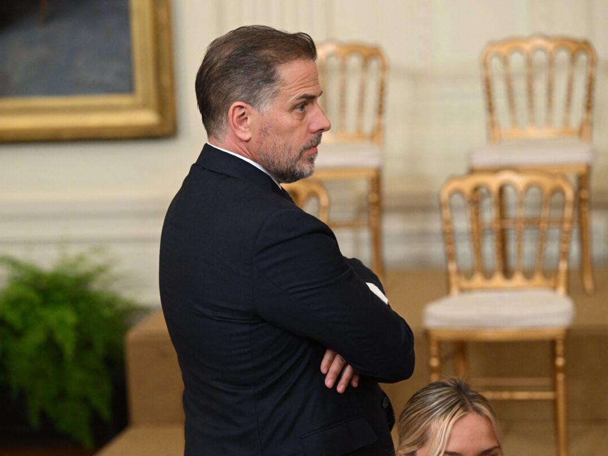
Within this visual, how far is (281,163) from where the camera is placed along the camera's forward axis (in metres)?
3.84

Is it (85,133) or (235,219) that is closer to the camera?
(235,219)

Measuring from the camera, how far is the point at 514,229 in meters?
11.3

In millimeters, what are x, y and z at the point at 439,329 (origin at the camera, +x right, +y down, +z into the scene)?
(534, 400, 7565)

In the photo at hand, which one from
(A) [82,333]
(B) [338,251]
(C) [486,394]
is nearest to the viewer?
(B) [338,251]

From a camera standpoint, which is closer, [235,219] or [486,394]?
[235,219]

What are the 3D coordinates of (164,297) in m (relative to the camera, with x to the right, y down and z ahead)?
(-0.30, 0.15, 4.12)

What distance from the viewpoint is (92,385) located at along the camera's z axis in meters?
10.3

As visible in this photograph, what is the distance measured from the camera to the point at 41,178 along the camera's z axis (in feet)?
39.8

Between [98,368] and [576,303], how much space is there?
2.73 meters

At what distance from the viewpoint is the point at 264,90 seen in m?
3.74

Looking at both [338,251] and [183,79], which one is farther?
[183,79]

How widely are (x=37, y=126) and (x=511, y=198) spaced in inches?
117

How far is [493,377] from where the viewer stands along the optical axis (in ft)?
29.2

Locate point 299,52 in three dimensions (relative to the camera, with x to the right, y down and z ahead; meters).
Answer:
(-0.01, -0.35, 3.79)

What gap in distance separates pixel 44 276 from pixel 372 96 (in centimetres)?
230

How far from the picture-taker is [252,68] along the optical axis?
12.3 ft

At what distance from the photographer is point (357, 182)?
1181 centimetres

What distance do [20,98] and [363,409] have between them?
8.26 metres

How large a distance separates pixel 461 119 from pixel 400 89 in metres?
0.41

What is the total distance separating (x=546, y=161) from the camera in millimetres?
9459

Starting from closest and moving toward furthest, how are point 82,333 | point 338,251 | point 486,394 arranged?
point 338,251, point 486,394, point 82,333

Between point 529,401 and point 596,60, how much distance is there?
2810mm
